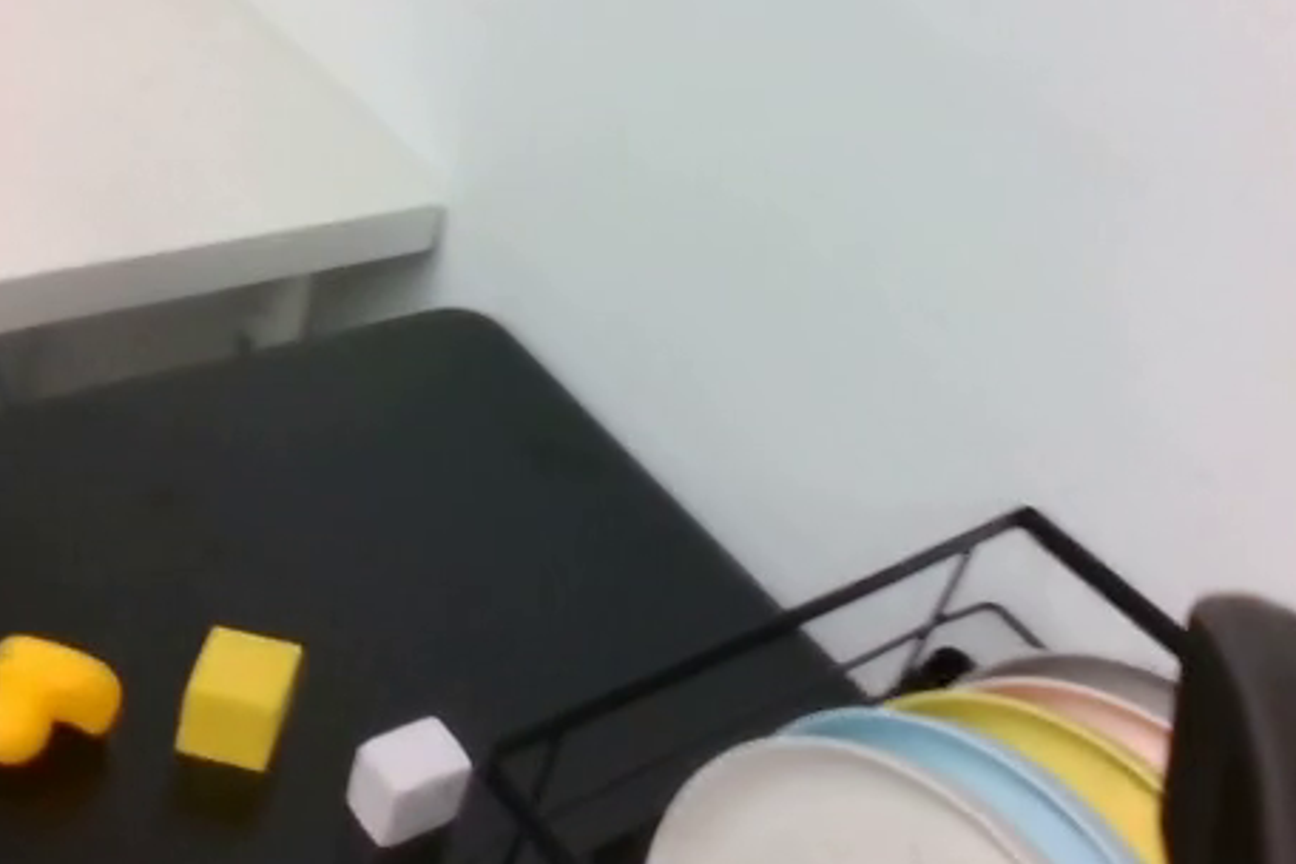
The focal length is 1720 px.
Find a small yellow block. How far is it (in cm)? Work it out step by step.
Location: (234, 711)
Edges: (222, 763), (254, 634)
Size in the image = √((254 - 222)² + (763 - 634)²) = 133 px
Real size ≈ 5.0 cm
Distance from the camera = focal length · real size / size in the image = 1720 · 5.0 / 133 = 64.7 cm
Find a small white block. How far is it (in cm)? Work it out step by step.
Location: (410, 774)
Edges: (350, 807), (467, 757)
Size in the image = √((467 - 350)² + (807 - 757)²) = 127 px
Real size ≈ 4.8 cm
Distance from the camera = focal length · real size / size in the image = 1720 · 4.8 / 127 = 65.0 cm
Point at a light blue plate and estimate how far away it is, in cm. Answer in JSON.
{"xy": [1030, 797], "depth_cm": 51.3}
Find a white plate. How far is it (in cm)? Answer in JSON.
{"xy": [788, 819], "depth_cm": 57.5}
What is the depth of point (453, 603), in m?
0.761
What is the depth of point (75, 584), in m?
0.718
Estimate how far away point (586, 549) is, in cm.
80.9
